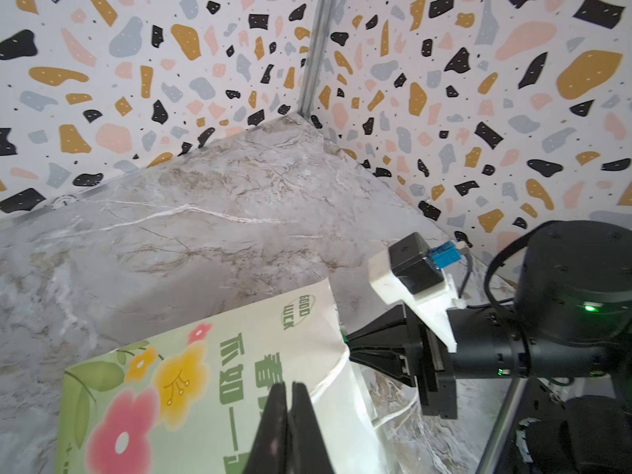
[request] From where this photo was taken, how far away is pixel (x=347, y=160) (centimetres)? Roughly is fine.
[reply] 69 cm.
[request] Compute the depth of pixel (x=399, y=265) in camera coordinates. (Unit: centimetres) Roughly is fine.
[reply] 20 cm.
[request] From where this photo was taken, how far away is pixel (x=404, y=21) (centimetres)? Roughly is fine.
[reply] 57 cm.
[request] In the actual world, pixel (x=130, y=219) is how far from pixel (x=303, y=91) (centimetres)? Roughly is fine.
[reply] 56 cm.
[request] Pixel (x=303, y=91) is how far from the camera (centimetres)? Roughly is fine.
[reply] 77 cm.
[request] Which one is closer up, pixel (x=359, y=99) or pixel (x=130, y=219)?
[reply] Pixel (x=130, y=219).
